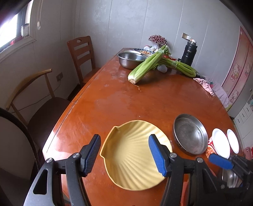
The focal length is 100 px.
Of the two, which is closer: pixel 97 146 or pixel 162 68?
pixel 97 146

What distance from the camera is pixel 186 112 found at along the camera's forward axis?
0.308m

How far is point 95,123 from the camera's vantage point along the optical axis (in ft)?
0.787

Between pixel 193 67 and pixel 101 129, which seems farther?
pixel 193 67

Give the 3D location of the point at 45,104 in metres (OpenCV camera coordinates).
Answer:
(-0.691, -0.059, 0.635)

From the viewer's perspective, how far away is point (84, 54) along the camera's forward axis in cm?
95.1

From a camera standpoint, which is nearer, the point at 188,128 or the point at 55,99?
the point at 188,128

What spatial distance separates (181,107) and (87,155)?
0.354 metres

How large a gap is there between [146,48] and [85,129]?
0.864 m

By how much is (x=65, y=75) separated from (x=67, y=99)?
33.5 cm

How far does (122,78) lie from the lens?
1.337 ft

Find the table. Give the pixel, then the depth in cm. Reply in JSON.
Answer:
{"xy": [126, 101], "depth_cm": 30.9}

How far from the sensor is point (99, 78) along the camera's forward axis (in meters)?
0.393

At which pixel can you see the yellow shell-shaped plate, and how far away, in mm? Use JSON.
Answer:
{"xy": [136, 156], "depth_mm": 188}

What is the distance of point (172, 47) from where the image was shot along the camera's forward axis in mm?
877

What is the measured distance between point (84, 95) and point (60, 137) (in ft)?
0.546

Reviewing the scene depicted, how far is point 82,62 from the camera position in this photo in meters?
0.902

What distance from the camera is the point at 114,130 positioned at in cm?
20.5

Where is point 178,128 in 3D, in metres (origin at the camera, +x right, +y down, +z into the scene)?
(0.156, 0.053, 0.252)
